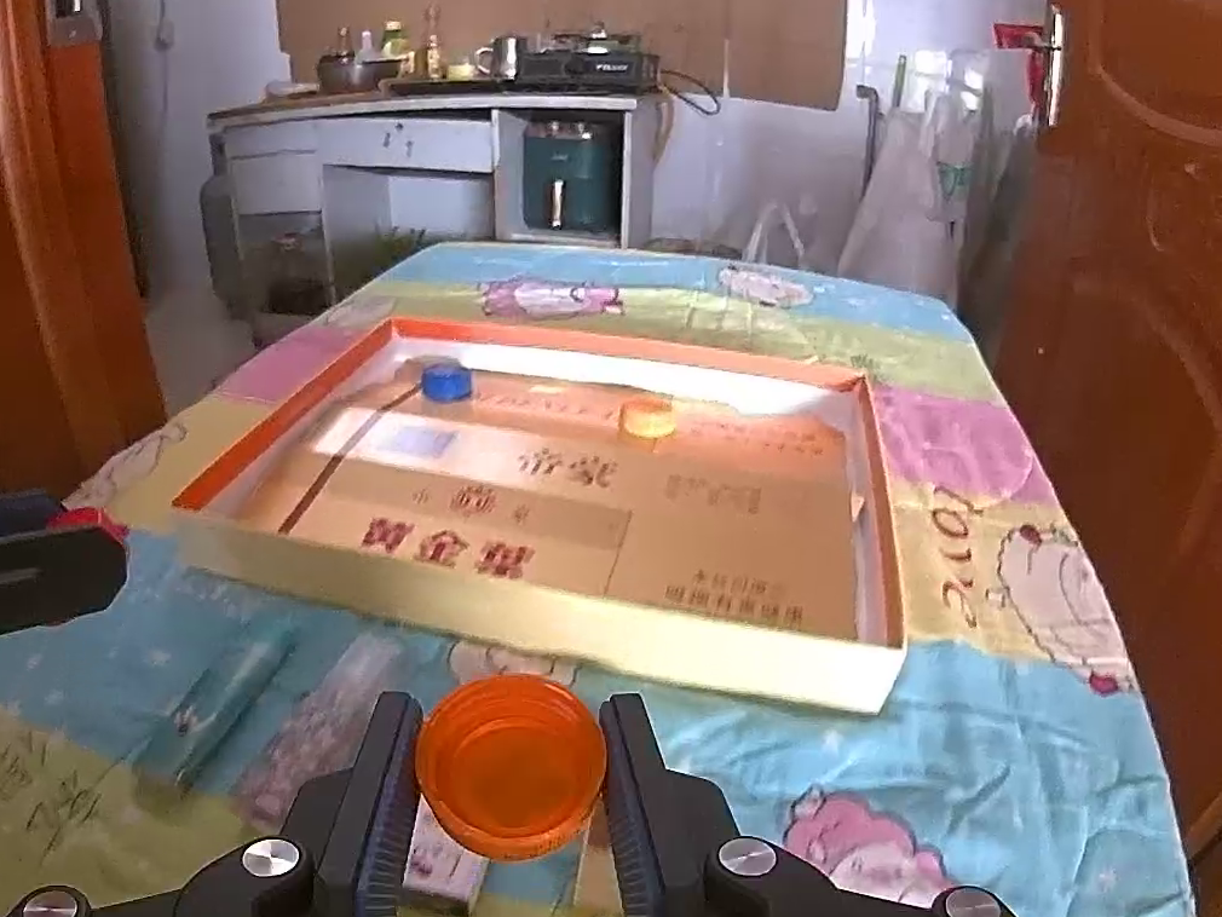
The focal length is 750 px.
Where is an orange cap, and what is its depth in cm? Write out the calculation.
Location: (513, 749)
Edge pixels: (435, 816), (589, 713)
Span in pixels = sqrt((589 - 435)^2 + (816 - 713)^2) = 185 px
Physical span: about 2.9 cm
Distance = focal length * physical span / span in pixels = 750 * 2.9 / 185 = 11.8 cm
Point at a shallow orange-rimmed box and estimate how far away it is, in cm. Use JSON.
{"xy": [647, 640], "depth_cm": 25.0}
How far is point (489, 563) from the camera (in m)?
0.314
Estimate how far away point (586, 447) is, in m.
0.375
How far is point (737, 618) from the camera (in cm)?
28.3
